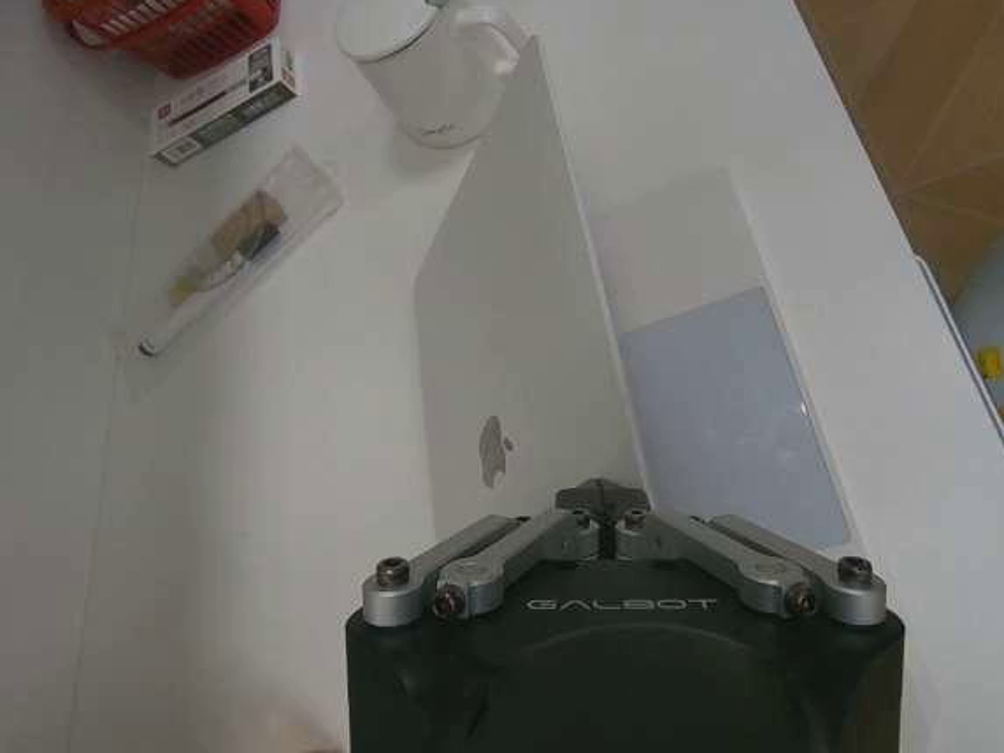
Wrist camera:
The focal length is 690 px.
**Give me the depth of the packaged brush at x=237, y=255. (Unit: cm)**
approximately 53.1 cm

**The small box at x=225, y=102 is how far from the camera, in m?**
approximately 0.601 m

